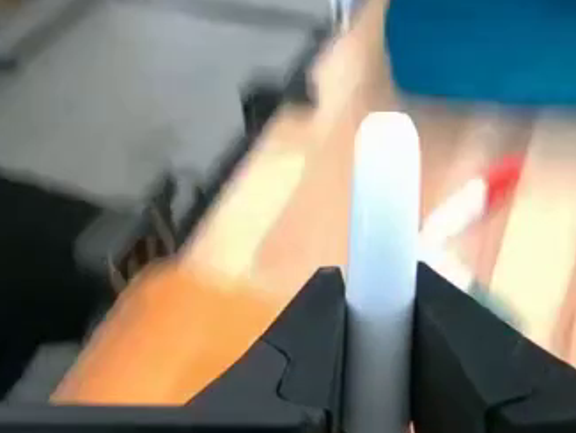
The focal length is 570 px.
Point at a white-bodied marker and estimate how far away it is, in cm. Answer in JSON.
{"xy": [385, 222], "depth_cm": 8.8}
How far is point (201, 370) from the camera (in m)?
0.311
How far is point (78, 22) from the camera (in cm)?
226.3
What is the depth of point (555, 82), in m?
0.397
